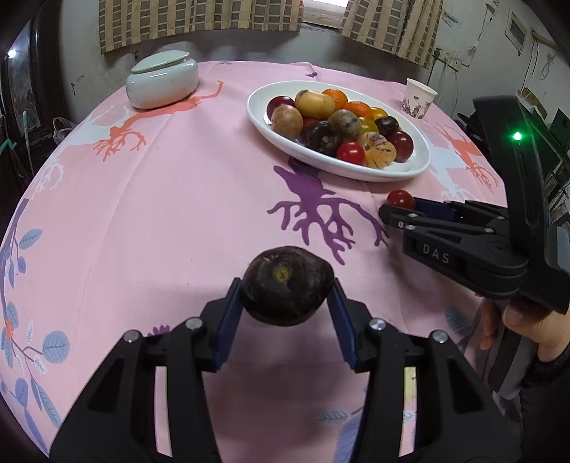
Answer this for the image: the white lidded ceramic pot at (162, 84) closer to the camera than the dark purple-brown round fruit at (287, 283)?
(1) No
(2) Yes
(1) No
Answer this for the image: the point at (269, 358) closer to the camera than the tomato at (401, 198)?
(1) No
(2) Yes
(2) Yes
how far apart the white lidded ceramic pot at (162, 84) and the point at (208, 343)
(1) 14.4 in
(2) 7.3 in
(1) 14.4 in
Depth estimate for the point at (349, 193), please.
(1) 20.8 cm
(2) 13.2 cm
(1) 20.8 cm
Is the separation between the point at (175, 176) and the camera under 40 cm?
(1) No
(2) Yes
(2) Yes
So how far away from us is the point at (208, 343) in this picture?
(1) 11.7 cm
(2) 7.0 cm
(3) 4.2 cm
(2) 7.0 cm
